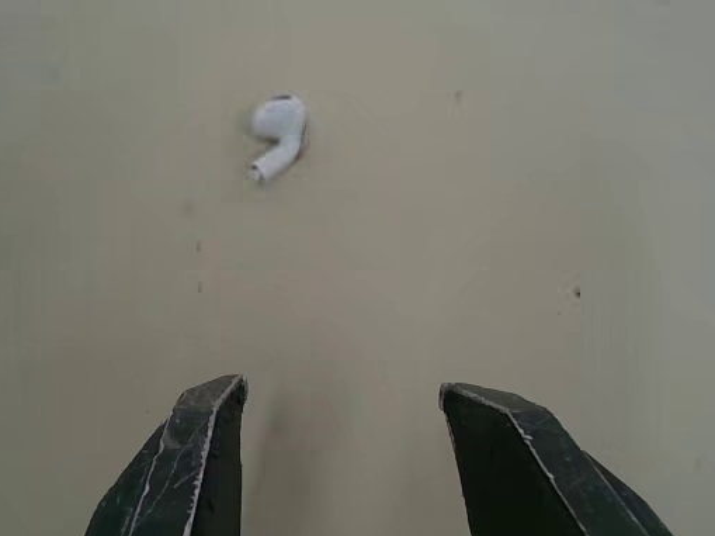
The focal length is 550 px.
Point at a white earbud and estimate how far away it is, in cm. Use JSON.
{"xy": [280, 118], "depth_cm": 16.1}
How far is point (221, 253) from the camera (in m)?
0.143
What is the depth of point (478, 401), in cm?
8.5
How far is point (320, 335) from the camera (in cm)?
13.5
